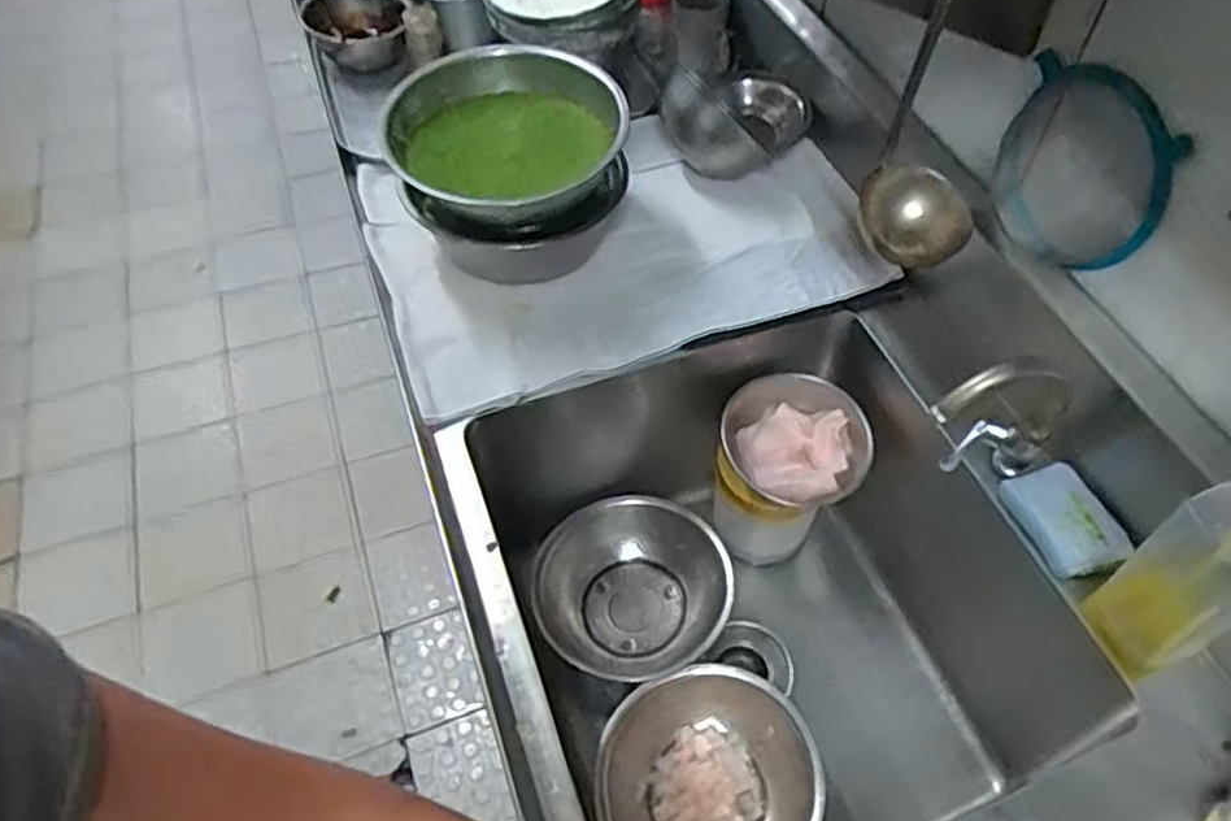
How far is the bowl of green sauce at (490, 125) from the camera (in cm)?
95.2
